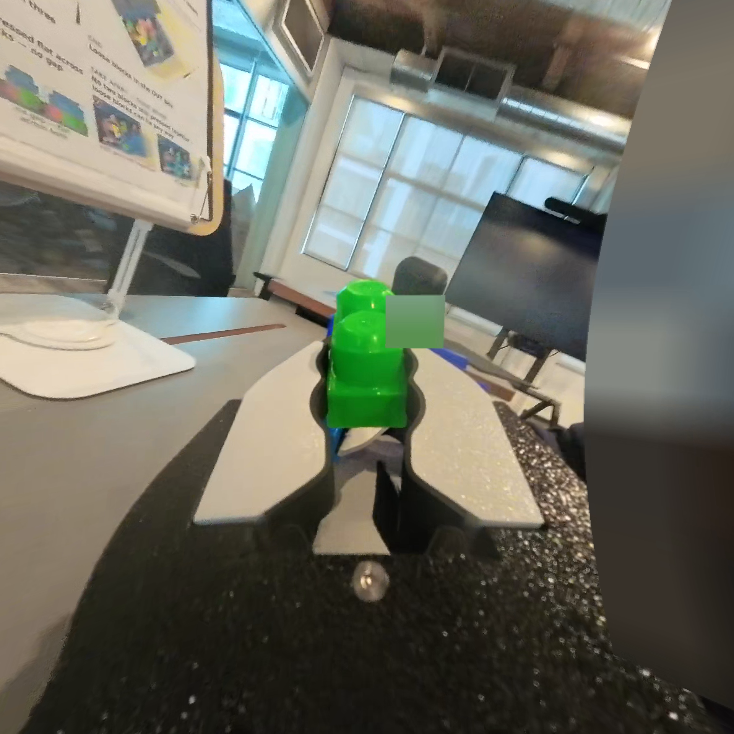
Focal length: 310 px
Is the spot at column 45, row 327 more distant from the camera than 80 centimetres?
no
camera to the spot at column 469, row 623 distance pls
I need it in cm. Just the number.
4.5
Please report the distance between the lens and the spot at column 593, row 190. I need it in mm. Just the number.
3457
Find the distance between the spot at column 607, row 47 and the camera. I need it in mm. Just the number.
2430
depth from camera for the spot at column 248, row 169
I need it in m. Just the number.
4.285
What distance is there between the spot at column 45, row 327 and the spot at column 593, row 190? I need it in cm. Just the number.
467.8
